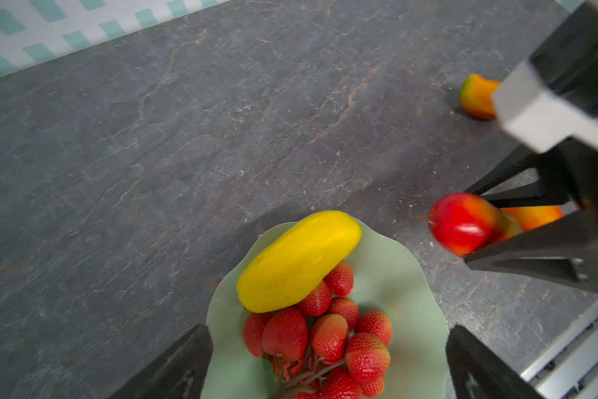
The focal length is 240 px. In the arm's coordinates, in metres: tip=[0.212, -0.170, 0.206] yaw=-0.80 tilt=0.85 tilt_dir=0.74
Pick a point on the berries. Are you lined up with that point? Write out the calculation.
Berries: pixel (328, 341)
Where the gripper would land if lowered straight down: (319, 322)
Offset right in the image ≈ 0.009 m
Offset up in the image ≈ -0.015 m
Image right, in the arm's axes = (cos(yaw), sin(yaw)) = (cos(-0.80), sin(-0.80)) = (0.697, -0.717)
Image up, in the arm's axes = (-sin(yaw), cos(yaw)) = (0.717, 0.697)
Move = offset right · image right + offset up · image up = 0.009 · (0.697, -0.717) + (-0.015) · (0.717, 0.697) = (-0.004, -0.017) m
New position = tip + move = (0.212, -0.170) + (-0.004, -0.017) = (0.208, -0.187) m
Distance to move = √((-0.004)² + (-0.017)²) = 0.017 m
Lined up (within 0.02 m)? 0.017 < 0.02, so yes
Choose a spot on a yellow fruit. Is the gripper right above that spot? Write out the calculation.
Yellow fruit: pixel (299, 261)
Where the gripper would land if lowered straight down: (319, 322)
Offset right in the image ≈ -0.018 m
Offset up in the image ≈ 0.045 m
Image right, in the arm's axes = (cos(yaw), sin(yaw)) = (cos(-0.80), sin(-0.80)) = (0.697, -0.717)
Image up, in the arm's axes = (-sin(yaw), cos(yaw)) = (0.717, 0.697)
Move = offset right · image right + offset up · image up = -0.018 · (0.697, -0.717) + 0.045 · (0.717, 0.697) = (0.020, 0.044) m
New position = tip + move = (0.212, -0.170) + (0.020, 0.044) = (0.232, -0.126) m
Distance to move = √(0.020² + 0.044²) = 0.048 m
Lined up (within 0.02 m)? 0.048 ≥ 0.02, so no
